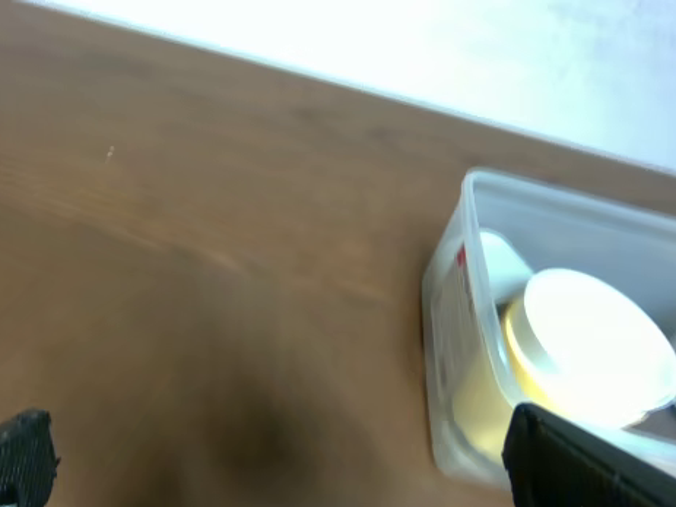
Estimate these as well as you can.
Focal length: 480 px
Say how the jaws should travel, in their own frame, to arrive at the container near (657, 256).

right: 27.6 centimeters, then down: 7.0 centimeters, then forward: 23.3 centimeters

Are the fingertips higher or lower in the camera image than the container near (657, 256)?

lower

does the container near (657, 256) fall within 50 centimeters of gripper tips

yes

